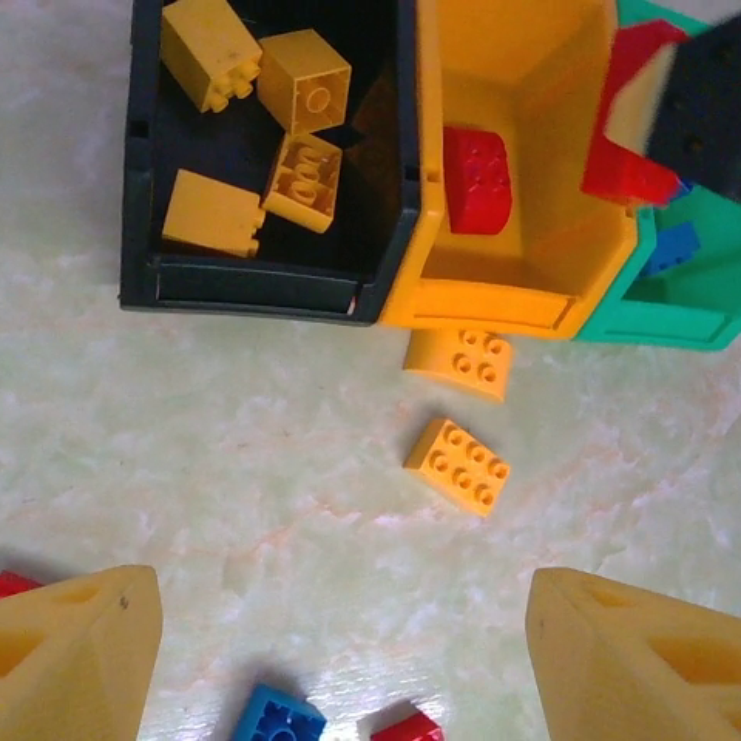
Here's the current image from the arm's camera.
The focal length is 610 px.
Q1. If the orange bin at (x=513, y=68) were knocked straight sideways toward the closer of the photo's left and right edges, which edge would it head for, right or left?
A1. right

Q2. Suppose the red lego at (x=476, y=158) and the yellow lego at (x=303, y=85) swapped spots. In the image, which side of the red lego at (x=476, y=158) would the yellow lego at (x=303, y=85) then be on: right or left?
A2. right

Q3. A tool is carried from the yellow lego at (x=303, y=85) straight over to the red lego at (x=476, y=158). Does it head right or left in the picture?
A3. right

